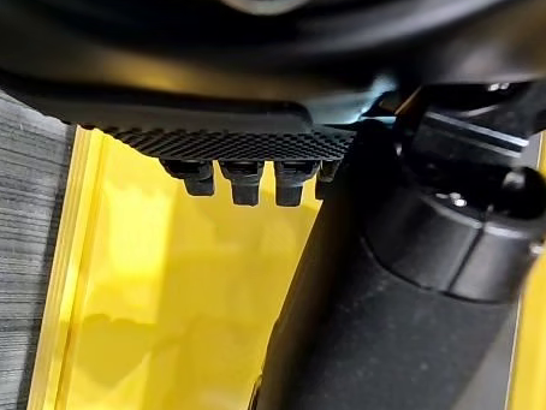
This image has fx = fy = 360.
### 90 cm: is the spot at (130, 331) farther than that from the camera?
no

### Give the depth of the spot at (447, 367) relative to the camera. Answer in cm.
7.4 cm from the camera.

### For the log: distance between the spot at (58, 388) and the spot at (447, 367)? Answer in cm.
Around 44.3 cm.

